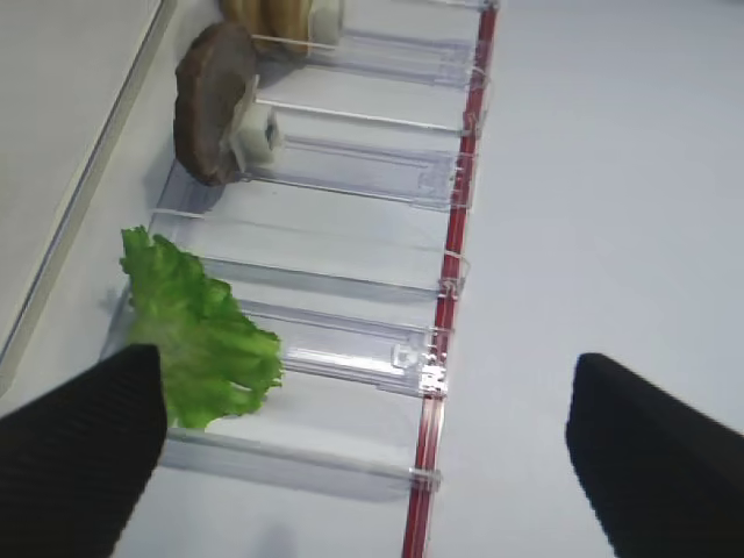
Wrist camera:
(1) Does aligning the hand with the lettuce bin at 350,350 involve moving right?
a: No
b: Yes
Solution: a
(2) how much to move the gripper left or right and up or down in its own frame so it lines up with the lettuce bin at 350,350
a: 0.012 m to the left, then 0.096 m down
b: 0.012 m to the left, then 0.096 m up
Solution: a
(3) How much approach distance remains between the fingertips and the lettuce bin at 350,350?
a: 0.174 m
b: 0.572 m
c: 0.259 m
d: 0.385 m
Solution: a
